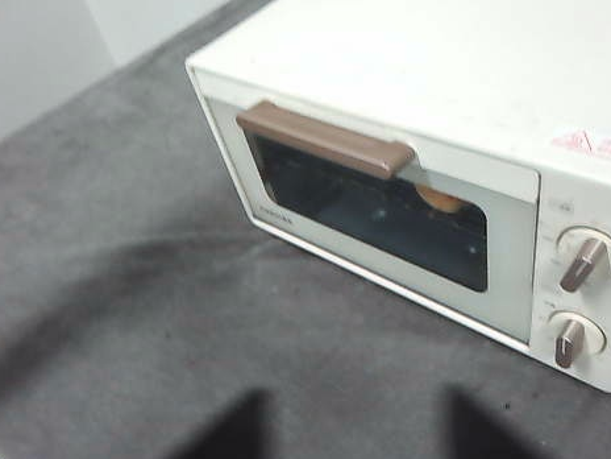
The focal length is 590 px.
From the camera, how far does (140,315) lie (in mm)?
571

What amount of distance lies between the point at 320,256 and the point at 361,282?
0.05m

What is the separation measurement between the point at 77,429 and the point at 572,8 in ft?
1.62

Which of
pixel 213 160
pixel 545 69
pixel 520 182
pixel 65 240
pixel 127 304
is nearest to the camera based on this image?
pixel 520 182

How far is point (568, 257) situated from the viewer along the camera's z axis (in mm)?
330

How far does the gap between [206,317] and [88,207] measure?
0.814 feet

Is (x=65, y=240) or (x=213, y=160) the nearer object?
(x=65, y=240)

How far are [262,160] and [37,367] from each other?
0.28 meters

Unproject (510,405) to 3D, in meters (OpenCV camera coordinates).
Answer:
(0.151, 0.130, 0.422)

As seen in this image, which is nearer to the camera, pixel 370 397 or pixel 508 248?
pixel 508 248

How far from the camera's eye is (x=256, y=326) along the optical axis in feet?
1.74

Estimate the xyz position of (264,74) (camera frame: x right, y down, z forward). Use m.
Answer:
(-0.029, -0.110, 0.434)

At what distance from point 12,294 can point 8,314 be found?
0.03m

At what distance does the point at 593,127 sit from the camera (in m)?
0.32

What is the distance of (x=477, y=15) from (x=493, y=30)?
27 mm

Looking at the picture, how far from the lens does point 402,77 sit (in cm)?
39.4

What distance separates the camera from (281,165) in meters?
0.55

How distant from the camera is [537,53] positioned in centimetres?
38.0

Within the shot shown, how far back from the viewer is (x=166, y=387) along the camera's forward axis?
0.50 m

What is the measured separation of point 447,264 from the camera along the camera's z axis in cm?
43.9

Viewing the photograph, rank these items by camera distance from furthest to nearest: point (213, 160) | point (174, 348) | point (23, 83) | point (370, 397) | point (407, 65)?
point (23, 83) → point (213, 160) → point (174, 348) → point (370, 397) → point (407, 65)

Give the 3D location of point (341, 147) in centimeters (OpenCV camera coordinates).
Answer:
(2.3, -5.2, 37.9)
